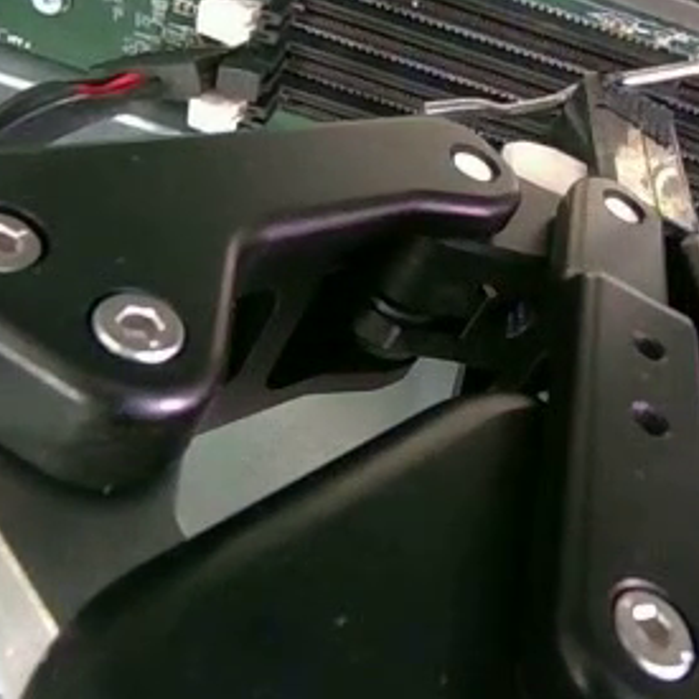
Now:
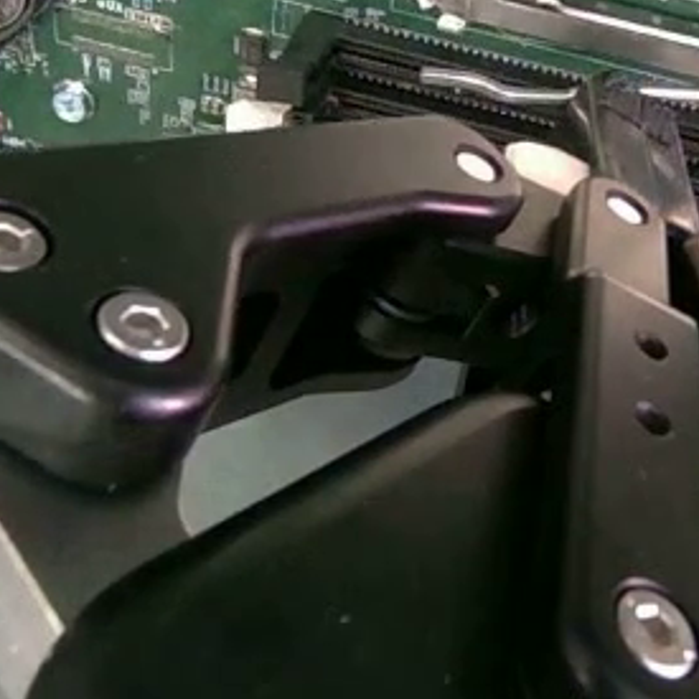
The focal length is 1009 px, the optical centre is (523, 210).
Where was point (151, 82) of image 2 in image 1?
out of view
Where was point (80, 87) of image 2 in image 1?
out of view
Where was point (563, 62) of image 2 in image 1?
out of view
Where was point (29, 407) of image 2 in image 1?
on the gripper
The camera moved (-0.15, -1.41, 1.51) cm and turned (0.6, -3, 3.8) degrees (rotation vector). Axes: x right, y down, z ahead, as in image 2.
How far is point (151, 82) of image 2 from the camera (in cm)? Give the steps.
Same point in image 1: out of view, so can't triangulate
Depth ≈ 18.1 cm
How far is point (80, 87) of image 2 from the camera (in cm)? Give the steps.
Same point in image 1: out of view, so can't triangulate
Depth ≈ 18.4 cm
